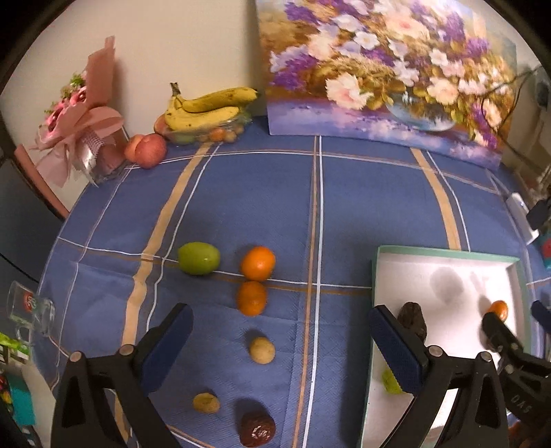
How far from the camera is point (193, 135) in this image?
1.224ft

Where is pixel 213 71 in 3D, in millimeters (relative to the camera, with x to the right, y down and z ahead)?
(-141, -369, 329)

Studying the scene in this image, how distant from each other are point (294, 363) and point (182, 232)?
221 mm

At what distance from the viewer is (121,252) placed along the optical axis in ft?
0.886

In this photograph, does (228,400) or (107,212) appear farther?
(107,212)

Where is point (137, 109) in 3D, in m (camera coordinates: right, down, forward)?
(-0.377, -0.356, 0.386)

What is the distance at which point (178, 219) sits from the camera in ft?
0.946

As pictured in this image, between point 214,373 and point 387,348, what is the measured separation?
0.585 feet

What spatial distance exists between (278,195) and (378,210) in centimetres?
14.2

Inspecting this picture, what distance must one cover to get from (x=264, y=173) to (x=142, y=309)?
26.6 cm

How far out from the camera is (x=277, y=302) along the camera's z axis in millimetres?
218

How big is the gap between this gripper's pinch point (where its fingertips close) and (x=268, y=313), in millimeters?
92

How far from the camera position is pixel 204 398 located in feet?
0.512

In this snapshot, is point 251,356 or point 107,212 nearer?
point 251,356

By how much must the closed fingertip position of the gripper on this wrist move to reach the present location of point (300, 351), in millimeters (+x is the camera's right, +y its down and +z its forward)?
(22, 74, 59)

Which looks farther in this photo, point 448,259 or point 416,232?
point 416,232

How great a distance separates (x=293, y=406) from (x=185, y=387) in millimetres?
117

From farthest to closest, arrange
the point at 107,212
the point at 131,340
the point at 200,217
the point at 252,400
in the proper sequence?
the point at 107,212 → the point at 200,217 → the point at 131,340 → the point at 252,400

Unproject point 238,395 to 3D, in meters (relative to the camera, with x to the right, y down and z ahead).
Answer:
(-0.040, 0.154, 0.169)

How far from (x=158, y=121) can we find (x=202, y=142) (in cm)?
13.8

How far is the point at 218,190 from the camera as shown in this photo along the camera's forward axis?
309 mm

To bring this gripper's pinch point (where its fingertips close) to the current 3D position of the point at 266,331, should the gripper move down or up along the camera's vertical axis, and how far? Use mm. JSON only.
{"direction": "down", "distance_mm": 57}

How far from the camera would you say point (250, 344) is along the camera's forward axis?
18.4 cm

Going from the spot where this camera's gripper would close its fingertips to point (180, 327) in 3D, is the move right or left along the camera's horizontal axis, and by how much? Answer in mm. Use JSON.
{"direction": "left", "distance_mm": 46}

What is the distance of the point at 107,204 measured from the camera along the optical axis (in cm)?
34.1

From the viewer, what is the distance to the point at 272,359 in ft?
0.590

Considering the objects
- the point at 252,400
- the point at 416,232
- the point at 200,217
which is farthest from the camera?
the point at 200,217
